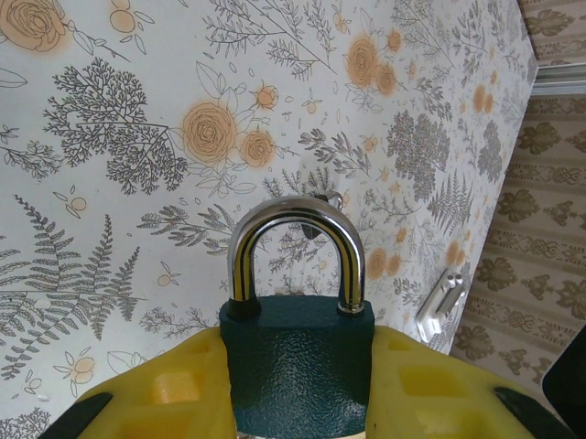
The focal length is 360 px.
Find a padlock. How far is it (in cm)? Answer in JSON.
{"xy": [299, 360], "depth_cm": 8.1}
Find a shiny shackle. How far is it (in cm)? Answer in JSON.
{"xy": [308, 210], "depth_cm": 7.6}
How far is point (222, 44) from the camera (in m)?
0.233
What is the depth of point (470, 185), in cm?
56.4
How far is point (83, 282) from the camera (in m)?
0.206
